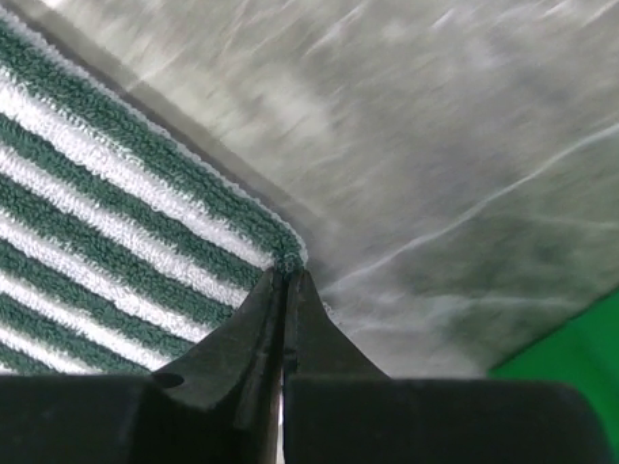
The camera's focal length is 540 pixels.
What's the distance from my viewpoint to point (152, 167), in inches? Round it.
5 inches
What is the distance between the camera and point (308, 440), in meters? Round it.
0.03 meters
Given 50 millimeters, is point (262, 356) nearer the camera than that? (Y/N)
N
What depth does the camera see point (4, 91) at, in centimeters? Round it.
12 centimeters
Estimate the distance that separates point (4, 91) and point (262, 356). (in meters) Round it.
0.09 meters
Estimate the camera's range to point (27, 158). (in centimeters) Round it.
13 centimeters
